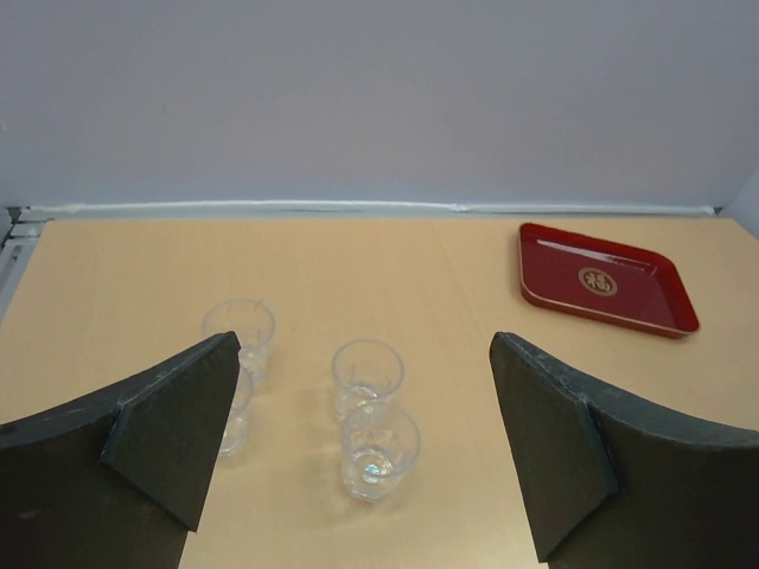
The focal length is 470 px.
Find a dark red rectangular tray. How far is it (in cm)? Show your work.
Pixel: (581, 275)
Endpoints: (519, 260), (689, 300)
Size in the image = sqrt((689 - 519)**2 + (300 - 260)**2) = 175 px
Actual size ~ 23.6 cm
Distance from the camera = focal length * actual size / size in the image = 470 * 23.6 / 175 = 63.4 cm
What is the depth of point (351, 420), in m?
0.421
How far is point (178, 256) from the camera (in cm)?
55.7
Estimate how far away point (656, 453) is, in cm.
6.2
